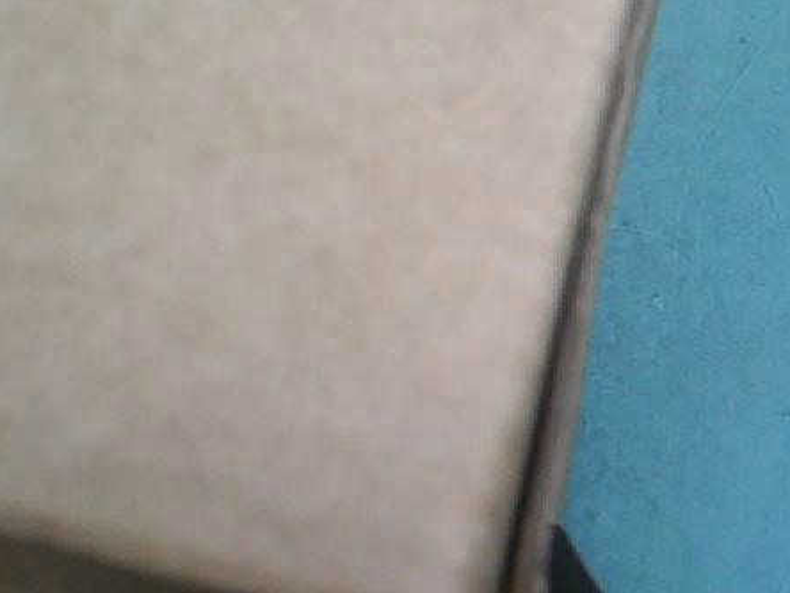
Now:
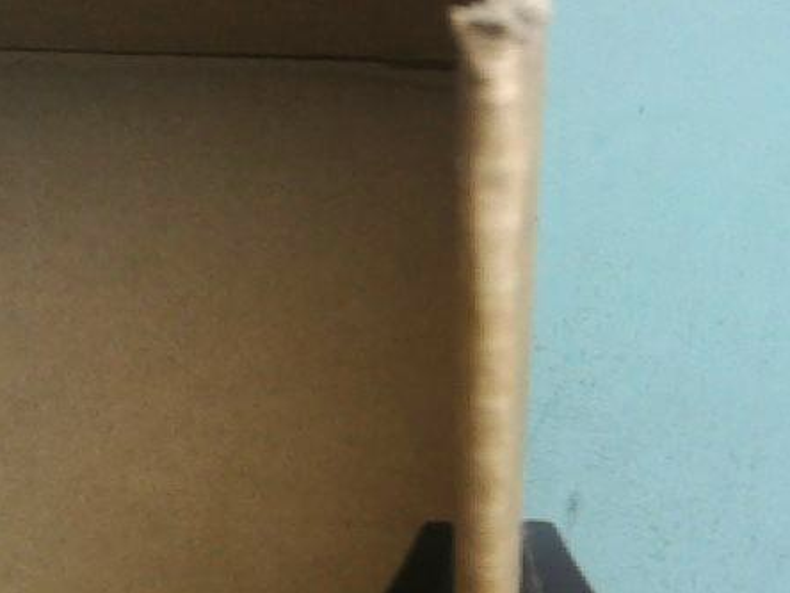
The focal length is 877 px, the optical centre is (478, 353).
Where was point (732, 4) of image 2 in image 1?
out of view
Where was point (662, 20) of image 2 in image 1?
out of view
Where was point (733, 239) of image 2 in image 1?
out of view
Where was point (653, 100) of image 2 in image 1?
out of view
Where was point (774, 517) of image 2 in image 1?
out of view
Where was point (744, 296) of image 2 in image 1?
out of view
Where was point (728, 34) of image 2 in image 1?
out of view
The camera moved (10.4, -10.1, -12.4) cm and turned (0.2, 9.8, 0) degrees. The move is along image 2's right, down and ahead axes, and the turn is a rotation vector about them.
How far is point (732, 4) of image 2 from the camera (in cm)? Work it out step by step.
Same point in image 1: out of view, so can't triangulate
Depth ≈ 49.6 cm
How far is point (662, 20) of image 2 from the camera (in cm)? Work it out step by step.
Same point in image 1: out of view, so can't triangulate
Depth ≈ 48.9 cm
